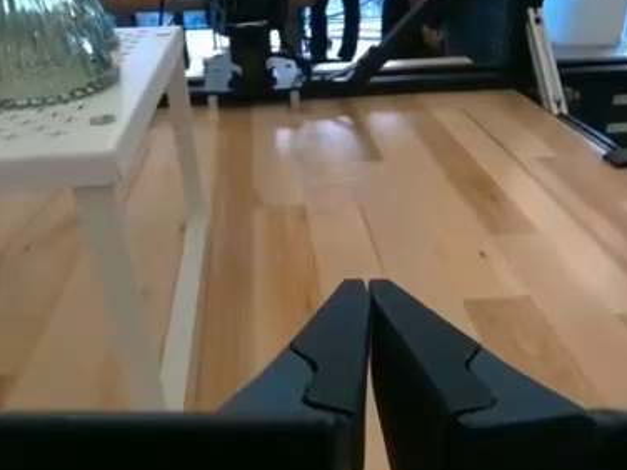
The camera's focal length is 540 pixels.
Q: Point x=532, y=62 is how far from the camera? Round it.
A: About 0.71 m from the camera.
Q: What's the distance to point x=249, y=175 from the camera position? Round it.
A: The camera is 0.53 m from point x=249, y=175.
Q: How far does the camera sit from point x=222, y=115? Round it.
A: I'd estimate 0.69 m.
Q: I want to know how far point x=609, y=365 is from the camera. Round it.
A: Around 0.31 m.
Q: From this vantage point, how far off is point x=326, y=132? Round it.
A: Maybe 0.63 m.
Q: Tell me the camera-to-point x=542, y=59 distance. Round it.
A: 0.70 m.
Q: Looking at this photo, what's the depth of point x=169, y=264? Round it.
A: Around 0.41 m.
